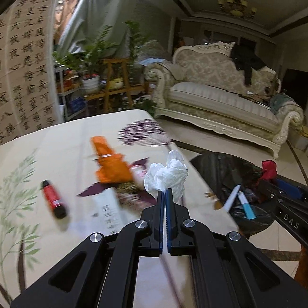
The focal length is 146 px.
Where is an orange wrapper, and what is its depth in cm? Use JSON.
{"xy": [110, 163], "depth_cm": 17.9}
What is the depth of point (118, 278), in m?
0.040
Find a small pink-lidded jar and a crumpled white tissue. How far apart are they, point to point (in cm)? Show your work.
Small pink-lidded jar: at (137, 172), depth ≈ 19.9 cm
Crumpled white tissue: at (166, 174), depth ≈ 12.4 cm
Offset across the image ≈ 3.8 cm
Depth offset = 19.9 - 12.4 = 7.5 cm
Distance = √(offset across the image² + depth offset²) = √(3.8² + 7.5²) = 8.4 cm
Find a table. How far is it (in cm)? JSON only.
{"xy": [56, 147], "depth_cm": 26.3}
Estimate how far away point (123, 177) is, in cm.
18.3
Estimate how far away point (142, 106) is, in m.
1.406
